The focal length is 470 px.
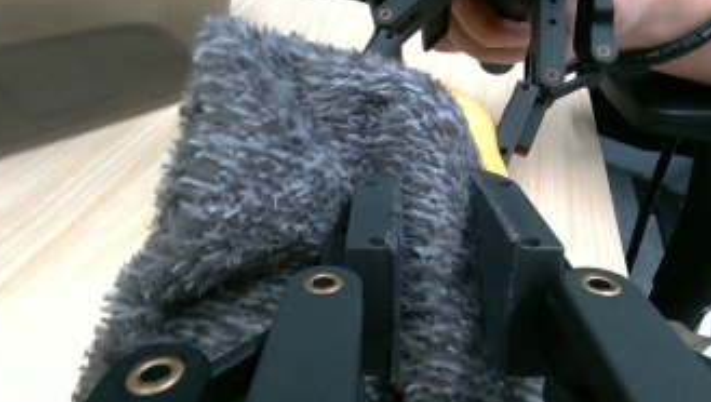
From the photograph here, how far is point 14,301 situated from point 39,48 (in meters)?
0.12

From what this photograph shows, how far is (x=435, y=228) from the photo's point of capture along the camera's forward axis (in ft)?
0.30

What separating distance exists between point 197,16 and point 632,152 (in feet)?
4.84

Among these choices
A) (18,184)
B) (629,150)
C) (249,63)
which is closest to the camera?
(249,63)

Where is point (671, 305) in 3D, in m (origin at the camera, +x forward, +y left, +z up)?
(0.481, -0.338, -0.113)

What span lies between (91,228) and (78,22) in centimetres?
10.5

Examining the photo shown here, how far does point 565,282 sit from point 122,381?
0.06 m

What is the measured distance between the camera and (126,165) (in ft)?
0.91

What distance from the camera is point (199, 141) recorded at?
3.31 inches

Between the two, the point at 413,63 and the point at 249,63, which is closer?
the point at 249,63

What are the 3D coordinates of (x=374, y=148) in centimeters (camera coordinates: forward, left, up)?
(9.6, -0.4, 1.1)

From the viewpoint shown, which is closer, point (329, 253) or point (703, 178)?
point (329, 253)

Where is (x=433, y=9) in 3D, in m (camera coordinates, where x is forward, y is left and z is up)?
(0.197, -0.034, 0.083)

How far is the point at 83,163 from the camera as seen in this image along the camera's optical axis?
27.3 centimetres

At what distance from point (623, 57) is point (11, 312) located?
1.197 ft

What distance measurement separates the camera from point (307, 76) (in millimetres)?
92

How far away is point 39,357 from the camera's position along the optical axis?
0.20 metres

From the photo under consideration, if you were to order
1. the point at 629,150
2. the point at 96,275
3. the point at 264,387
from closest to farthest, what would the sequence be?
the point at 264,387, the point at 96,275, the point at 629,150

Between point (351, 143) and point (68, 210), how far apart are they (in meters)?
0.21

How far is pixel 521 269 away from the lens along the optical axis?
73mm

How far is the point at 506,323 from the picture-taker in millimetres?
76

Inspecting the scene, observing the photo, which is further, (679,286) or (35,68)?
(679,286)

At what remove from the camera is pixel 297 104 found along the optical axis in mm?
92
